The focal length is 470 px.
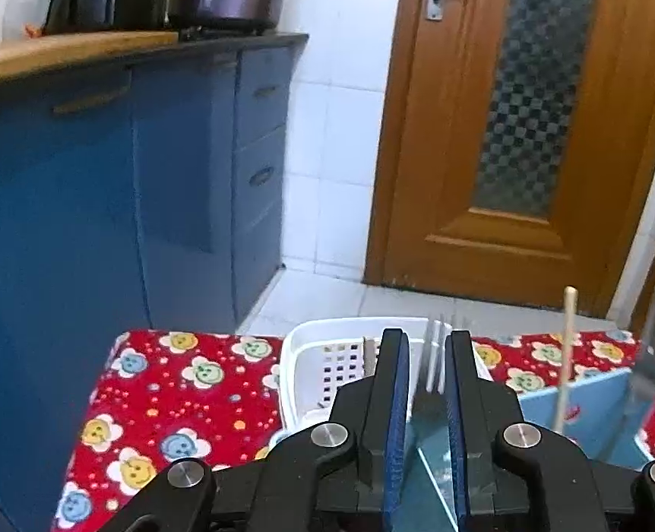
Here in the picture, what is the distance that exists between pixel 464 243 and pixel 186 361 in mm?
1175

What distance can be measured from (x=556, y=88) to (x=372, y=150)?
0.589 m

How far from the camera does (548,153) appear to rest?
126.0cm

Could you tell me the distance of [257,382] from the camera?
0.405 m

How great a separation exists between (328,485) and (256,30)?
121.1 cm

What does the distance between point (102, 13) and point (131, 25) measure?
75mm

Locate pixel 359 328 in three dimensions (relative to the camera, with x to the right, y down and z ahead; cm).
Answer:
(2.3, 4.7, 35.1)

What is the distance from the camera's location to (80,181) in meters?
0.582

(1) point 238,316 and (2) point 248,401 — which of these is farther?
(1) point 238,316

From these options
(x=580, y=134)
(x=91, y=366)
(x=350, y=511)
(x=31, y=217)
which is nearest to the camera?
(x=350, y=511)

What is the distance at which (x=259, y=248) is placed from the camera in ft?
4.639

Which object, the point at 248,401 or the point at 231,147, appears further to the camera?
the point at 231,147

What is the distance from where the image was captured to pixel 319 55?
130.4 cm

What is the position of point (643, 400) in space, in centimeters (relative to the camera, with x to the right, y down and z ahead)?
(16.1, 7.6, 20.0)

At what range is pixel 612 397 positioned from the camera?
8.61 inches

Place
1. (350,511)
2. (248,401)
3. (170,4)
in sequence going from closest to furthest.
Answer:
(350,511) < (248,401) < (170,4)

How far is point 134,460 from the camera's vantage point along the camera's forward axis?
1.034 ft

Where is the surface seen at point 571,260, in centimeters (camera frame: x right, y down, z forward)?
(78.6, -0.8, 138.2)

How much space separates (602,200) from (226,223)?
1113 mm

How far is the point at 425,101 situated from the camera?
4.162 ft

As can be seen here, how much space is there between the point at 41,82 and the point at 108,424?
0.385m

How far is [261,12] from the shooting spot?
1054 millimetres

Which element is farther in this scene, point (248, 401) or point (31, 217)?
point (31, 217)
